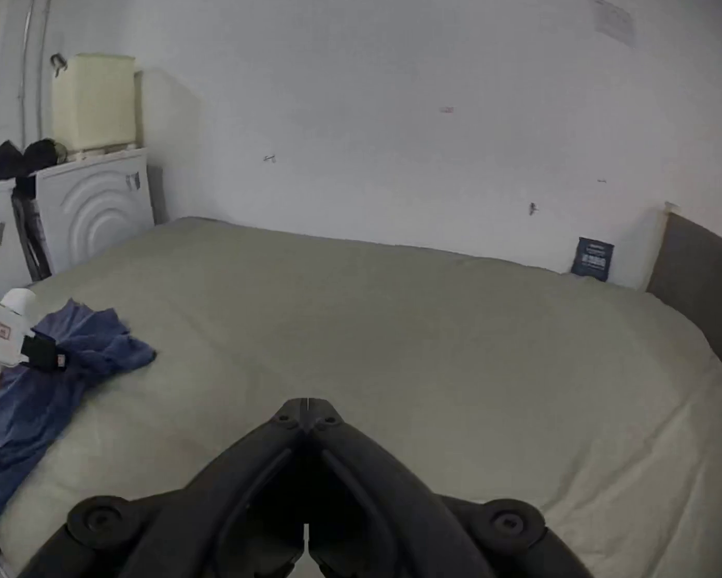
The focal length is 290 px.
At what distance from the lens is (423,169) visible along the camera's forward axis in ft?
3.02

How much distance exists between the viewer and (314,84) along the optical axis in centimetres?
85.2

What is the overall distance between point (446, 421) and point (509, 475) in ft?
0.37

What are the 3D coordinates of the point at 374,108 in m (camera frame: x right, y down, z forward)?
(0.064, -0.593, 0.862)

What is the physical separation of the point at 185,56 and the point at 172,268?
101.4cm

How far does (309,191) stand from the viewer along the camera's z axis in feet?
3.40

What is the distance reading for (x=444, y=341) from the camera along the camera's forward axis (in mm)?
512

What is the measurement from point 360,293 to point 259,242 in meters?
0.45

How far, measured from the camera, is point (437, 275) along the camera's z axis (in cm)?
78.8

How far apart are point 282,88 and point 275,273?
2.338 ft

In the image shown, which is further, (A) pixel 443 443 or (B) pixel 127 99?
(B) pixel 127 99

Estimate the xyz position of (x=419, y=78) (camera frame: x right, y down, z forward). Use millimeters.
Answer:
(216, -667, 786)

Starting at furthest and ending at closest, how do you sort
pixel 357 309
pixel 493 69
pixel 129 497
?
pixel 493 69 > pixel 357 309 > pixel 129 497

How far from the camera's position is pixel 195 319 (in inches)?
19.16

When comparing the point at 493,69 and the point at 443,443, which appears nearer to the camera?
the point at 443,443

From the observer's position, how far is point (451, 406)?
0.38 metres

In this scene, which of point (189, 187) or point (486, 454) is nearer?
point (486, 454)

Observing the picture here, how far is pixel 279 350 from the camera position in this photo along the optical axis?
1.468 ft

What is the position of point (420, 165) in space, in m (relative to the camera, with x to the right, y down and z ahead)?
(0.208, -0.403, 0.918)

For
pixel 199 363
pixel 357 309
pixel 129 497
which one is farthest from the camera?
pixel 357 309

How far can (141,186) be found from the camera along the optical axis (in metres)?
0.99

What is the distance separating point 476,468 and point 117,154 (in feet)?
4.70

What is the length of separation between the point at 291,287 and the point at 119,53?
5.638ft
